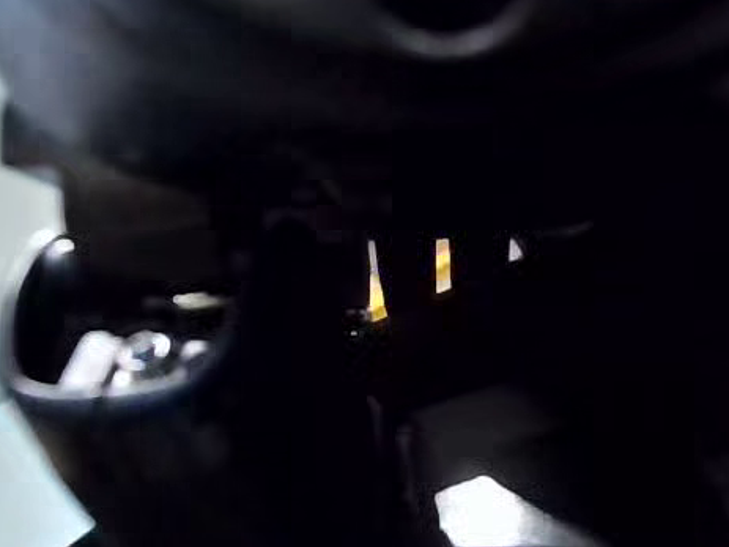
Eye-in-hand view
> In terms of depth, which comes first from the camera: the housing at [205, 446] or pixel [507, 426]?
The housing at [205, 446] is closest.
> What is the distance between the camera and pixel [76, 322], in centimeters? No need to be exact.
Close to 6 centimeters.
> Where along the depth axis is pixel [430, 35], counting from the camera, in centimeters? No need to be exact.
Its depth is about 4 centimeters.
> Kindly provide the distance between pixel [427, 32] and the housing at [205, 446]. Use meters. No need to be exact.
Best guess: 0.04 meters.
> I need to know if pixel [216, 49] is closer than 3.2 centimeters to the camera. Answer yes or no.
No
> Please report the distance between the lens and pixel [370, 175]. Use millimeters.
I'd estimate 49 millimeters.
